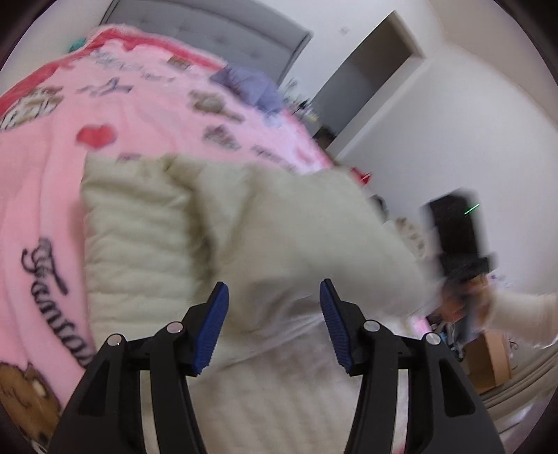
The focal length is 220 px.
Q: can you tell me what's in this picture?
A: a cream quilted piece of fabric is draped over a bed with a pink printed cover, with dark gripper fingers in front and a blurry hand holding a dark device on the right.
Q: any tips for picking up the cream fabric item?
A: pinch a loose fold and lift gently
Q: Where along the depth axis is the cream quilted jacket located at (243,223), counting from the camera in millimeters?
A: Approximately 188 millimeters
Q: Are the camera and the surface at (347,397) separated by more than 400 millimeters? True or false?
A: False
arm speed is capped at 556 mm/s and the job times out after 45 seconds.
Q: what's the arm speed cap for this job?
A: the arm speed is capped at 556 mm/s.
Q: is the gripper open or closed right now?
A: it's open
